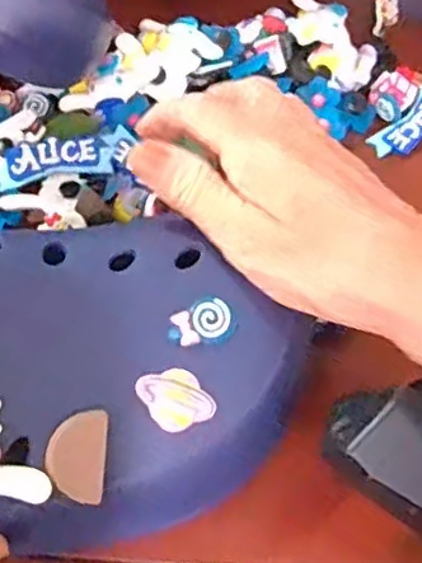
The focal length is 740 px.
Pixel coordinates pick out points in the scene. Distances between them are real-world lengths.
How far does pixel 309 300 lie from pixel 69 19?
17.7cm

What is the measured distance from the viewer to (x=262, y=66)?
0.412 metres

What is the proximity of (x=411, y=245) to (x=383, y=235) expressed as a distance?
10 millimetres

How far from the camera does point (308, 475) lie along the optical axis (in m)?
0.314

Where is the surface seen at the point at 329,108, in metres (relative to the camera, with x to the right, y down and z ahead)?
(0.066, -0.096, 0.414)

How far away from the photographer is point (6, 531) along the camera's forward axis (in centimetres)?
24.6

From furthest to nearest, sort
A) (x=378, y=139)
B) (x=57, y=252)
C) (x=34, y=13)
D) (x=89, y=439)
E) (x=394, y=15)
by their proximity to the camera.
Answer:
(x=394, y=15) > (x=378, y=139) > (x=34, y=13) > (x=57, y=252) > (x=89, y=439)

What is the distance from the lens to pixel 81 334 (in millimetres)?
263

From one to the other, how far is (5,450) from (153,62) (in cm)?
23.1

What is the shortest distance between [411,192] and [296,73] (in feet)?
0.300

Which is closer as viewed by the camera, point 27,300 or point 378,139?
point 27,300

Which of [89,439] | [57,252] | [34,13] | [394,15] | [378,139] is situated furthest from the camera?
[394,15]

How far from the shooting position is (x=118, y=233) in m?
0.289

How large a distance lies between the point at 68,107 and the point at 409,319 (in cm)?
23.6

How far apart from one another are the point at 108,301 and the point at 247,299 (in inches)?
2.05

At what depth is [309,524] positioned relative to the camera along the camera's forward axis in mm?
305

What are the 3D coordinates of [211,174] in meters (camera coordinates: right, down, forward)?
(0.000, -0.040, 0.274)

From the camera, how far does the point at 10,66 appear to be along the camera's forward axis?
0.333 meters

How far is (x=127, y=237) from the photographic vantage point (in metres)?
0.289

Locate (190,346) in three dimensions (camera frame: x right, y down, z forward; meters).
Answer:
(-0.008, 0.024, 0.271)

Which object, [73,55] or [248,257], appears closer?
[248,257]

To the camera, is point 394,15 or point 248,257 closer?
point 248,257

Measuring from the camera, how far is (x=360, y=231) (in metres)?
0.249
